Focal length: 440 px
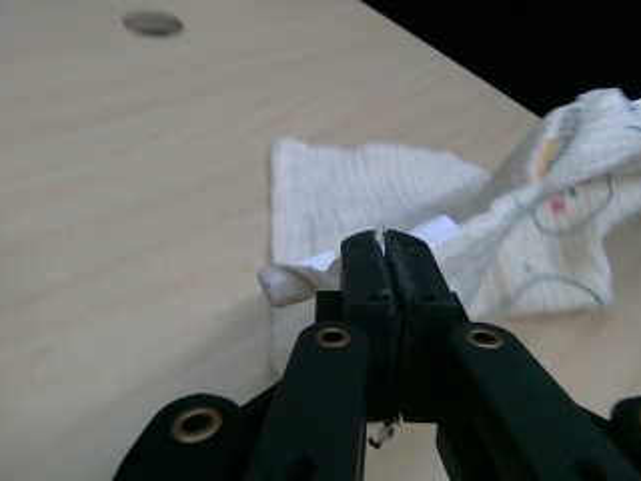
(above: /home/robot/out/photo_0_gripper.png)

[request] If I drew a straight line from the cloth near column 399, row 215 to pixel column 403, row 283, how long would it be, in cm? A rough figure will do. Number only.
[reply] 20
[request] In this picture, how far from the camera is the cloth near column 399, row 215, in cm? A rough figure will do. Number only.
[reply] 29
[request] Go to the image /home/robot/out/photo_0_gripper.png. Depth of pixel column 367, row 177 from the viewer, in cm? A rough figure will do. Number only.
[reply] 31
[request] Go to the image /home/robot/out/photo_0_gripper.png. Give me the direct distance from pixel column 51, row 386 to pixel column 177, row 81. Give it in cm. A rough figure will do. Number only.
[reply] 24
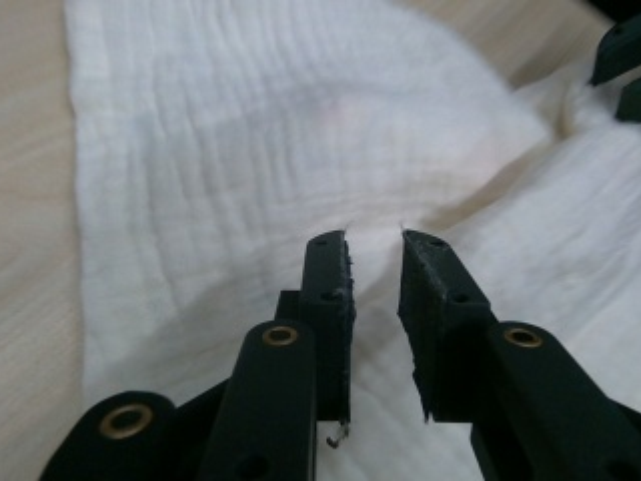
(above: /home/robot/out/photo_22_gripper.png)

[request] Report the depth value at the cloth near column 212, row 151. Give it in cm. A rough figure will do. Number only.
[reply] 16
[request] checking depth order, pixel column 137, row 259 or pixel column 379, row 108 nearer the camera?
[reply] pixel column 137, row 259
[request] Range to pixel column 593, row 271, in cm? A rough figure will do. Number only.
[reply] 18
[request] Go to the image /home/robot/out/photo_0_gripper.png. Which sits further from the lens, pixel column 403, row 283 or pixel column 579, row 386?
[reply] pixel column 579, row 386
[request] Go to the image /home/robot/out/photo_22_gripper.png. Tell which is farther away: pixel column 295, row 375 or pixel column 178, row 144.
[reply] pixel column 178, row 144
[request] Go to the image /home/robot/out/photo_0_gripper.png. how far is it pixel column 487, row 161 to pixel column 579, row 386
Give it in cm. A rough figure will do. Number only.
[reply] 19
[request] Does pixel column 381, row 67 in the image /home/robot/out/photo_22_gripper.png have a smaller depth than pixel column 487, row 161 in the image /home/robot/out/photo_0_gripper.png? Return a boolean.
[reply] true
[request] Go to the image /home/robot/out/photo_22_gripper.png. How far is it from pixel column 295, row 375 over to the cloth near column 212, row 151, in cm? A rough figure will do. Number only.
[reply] 12
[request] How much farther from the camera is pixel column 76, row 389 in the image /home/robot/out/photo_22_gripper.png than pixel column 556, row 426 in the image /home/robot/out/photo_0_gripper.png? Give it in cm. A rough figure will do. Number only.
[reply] 7
